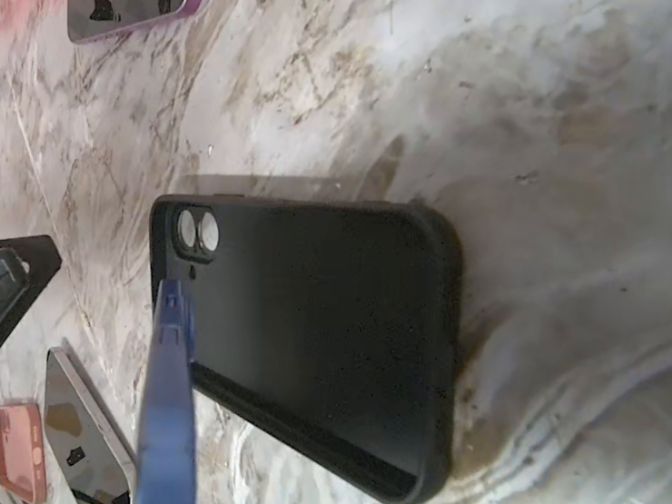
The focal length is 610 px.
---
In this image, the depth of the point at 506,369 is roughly 0.15 meters.
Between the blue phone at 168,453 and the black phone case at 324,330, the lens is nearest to the blue phone.
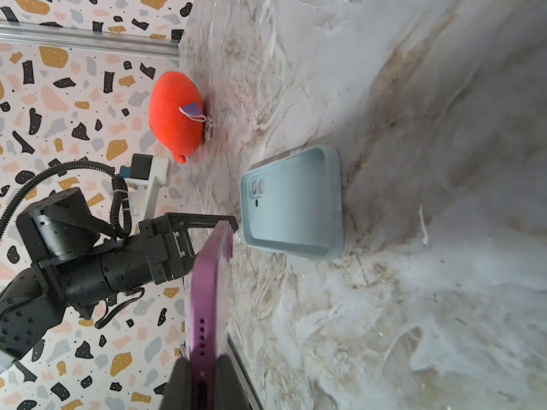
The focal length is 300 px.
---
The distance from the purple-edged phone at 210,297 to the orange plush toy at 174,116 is 0.42 meters.
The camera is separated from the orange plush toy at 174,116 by 0.45 meters.
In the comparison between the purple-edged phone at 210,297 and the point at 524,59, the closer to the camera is the purple-edged phone at 210,297.
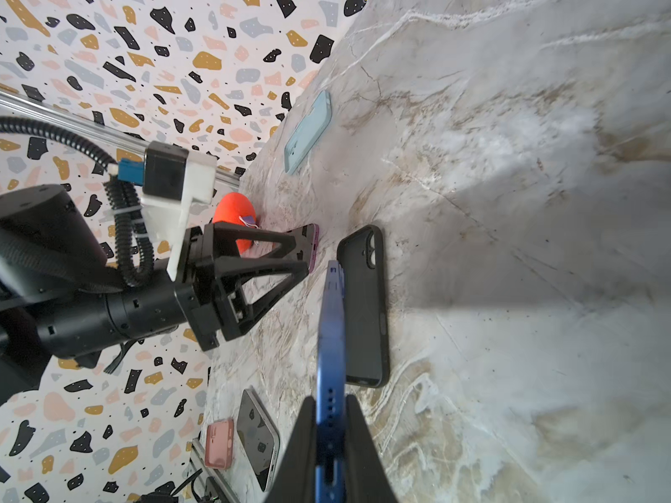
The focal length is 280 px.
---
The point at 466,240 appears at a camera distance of 0.22 meters.
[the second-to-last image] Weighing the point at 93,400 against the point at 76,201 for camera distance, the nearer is the point at 76,201.
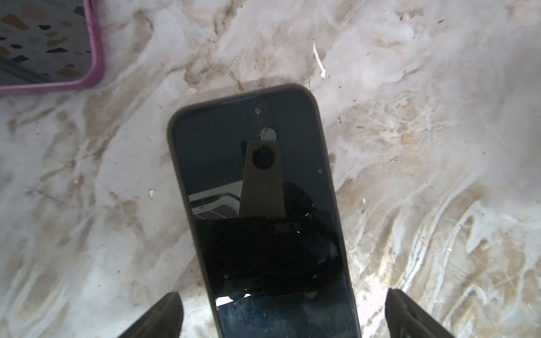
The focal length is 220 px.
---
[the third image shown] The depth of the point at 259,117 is 0.72 meters.
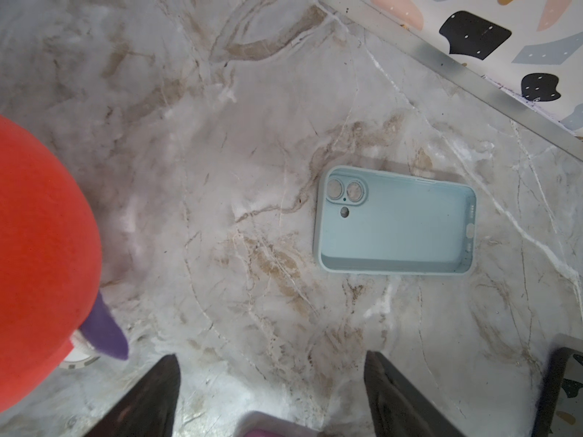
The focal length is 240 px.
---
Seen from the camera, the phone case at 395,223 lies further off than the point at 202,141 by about 0.04 meters.
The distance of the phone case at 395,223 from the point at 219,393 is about 0.18 meters.
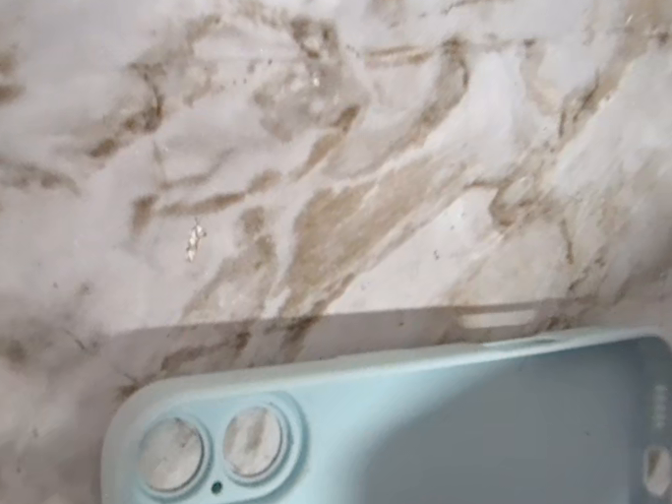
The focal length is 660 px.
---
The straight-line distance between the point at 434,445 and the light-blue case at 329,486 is 0.03 meters.
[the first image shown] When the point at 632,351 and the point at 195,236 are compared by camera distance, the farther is the point at 195,236.
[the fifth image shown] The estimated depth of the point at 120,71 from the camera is 0.15 meters.
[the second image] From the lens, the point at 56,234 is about 0.27 meters away.
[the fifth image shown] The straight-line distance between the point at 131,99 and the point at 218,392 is 0.19 meters.
